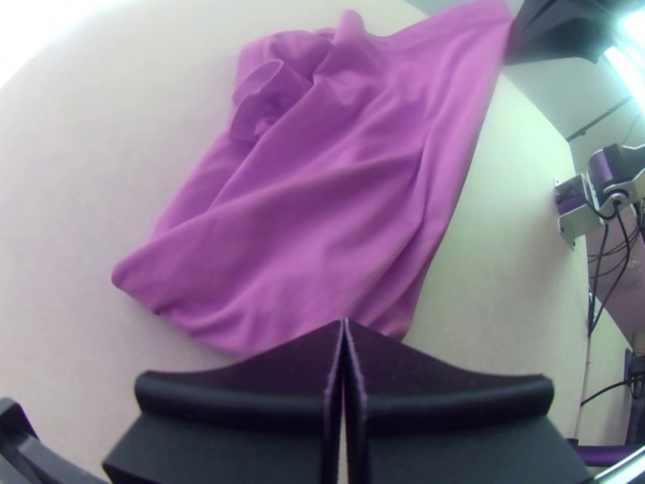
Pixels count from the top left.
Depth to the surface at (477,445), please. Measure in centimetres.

3.4 centimetres

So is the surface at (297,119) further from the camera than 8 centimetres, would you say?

Yep

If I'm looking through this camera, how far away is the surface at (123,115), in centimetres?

17.9 centimetres

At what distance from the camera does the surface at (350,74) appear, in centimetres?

21.9 centimetres

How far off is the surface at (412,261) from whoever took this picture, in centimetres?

17.2 centimetres

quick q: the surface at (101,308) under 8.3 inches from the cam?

Yep

